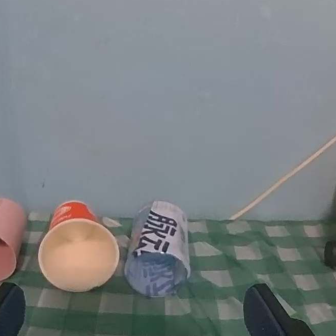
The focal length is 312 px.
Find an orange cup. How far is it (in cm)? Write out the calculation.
Pixel: (80, 251)
Opposite edges: (46, 234), (117, 266)
Span in pixels = √((117 - 46)² + (266 - 234)²) = 78 px
True span ≈ 8.6 cm
Depth = focal length × true span / span in pixels = 312 × 8.6 / 78 = 34.4 cm
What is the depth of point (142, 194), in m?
0.465
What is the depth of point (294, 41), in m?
0.342
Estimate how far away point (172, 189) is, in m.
0.458
